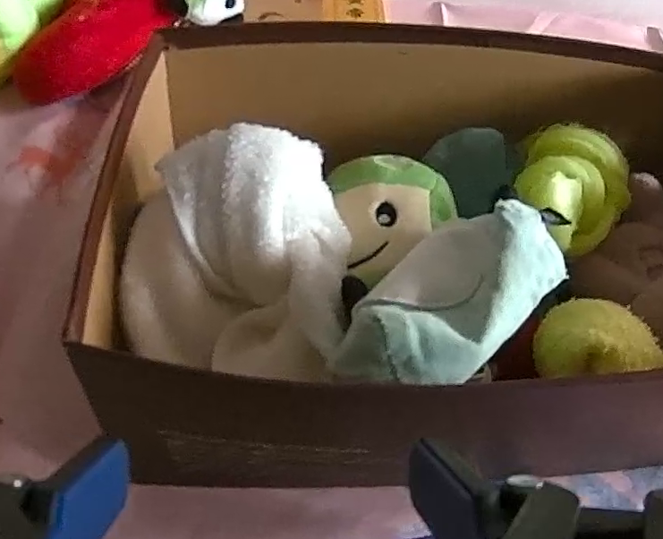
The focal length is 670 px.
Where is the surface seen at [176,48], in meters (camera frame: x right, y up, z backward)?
(-0.080, 0.117, -0.333)

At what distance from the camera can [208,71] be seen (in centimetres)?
34.5

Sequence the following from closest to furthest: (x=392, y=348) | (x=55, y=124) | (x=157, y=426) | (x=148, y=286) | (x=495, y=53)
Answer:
(x=392, y=348)
(x=157, y=426)
(x=148, y=286)
(x=495, y=53)
(x=55, y=124)

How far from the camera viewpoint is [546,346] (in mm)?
274

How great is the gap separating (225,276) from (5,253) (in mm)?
206

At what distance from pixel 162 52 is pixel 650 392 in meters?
0.278

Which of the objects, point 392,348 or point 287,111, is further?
point 287,111

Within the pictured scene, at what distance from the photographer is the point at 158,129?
1.106ft

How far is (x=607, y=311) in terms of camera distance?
0.266 metres

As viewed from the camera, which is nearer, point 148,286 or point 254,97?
point 148,286

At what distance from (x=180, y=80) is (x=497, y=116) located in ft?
0.593

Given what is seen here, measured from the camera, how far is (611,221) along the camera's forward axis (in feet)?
1.057

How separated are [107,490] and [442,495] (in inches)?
2.52

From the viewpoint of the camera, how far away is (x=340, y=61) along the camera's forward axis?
347mm

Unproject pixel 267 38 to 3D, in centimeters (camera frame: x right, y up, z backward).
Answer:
(-3.3, 12.1, -33.5)

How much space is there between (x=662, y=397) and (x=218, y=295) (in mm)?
172

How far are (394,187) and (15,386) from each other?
208mm

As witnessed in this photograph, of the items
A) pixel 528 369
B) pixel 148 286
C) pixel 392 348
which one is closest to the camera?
pixel 392 348

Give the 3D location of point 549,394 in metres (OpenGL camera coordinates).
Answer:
(0.068, -0.038, -0.198)

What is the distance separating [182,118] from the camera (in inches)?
14.44

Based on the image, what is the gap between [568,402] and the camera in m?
0.205

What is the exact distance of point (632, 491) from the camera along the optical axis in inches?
11.08

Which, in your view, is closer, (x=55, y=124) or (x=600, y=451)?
(x=600, y=451)
